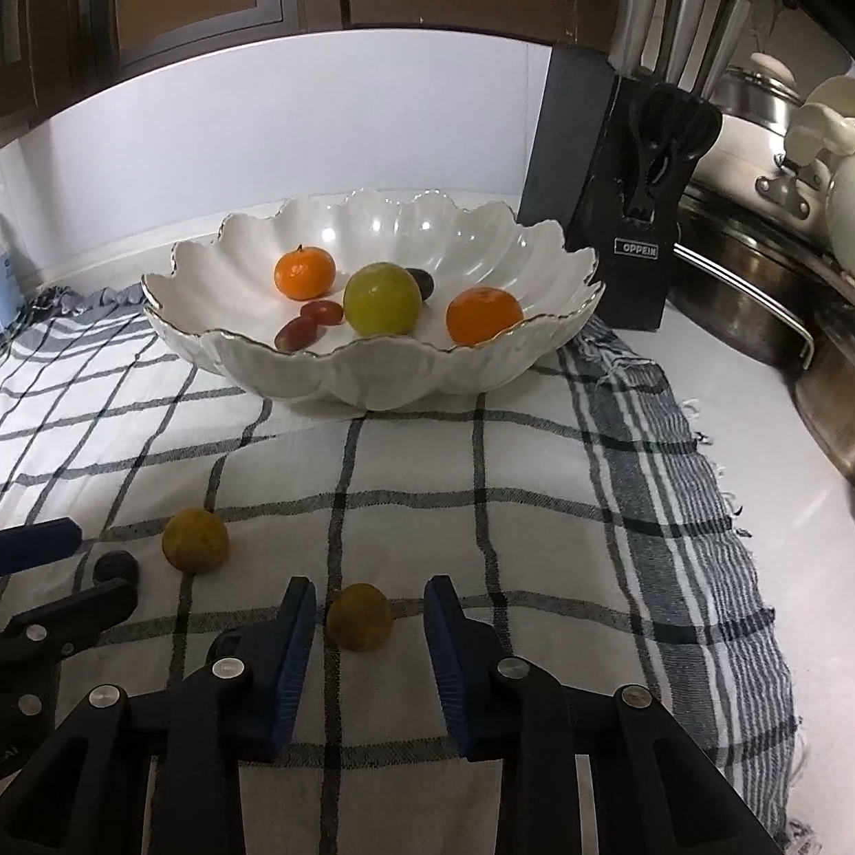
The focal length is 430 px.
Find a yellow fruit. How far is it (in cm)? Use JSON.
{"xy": [195, 540], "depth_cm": 14.9}
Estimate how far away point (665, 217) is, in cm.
20.9
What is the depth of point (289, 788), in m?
0.104
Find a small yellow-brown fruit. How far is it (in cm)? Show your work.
Pixel: (360, 618)
Edges: (327, 611), (393, 623)
Size in pixels = sqrt((393 - 327)^2 + (623 - 611)^2) = 67 px
True size ≈ 2.2 cm
Distance from the camera = focal length * true size / size in pixels = 430 * 2.2 / 67 = 14.1 cm
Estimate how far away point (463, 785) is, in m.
0.103
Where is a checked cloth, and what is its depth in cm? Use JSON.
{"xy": [433, 482], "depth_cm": 18.4}
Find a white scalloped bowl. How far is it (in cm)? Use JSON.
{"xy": [398, 372], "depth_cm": 15.7}
